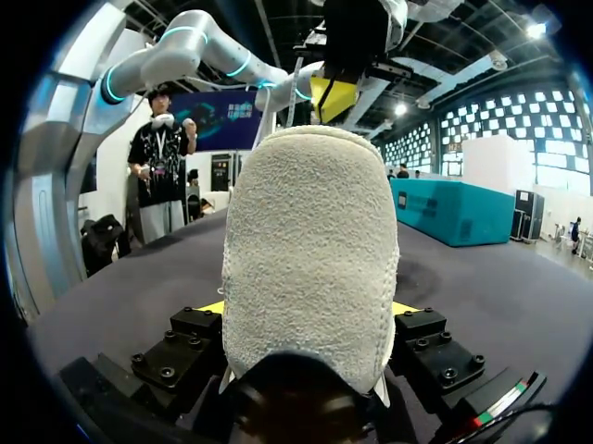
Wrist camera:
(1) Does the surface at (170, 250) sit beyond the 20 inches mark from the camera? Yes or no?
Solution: No.
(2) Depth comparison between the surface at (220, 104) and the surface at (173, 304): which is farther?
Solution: The surface at (220, 104).
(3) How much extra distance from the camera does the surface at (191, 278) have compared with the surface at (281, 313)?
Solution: 5.9 inches.
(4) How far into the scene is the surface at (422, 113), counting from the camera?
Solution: 208.1 inches.
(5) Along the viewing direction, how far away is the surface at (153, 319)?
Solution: 4.7 inches.
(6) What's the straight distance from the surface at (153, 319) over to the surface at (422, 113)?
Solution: 310.6 inches.
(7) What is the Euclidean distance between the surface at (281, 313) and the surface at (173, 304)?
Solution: 6.5 inches.
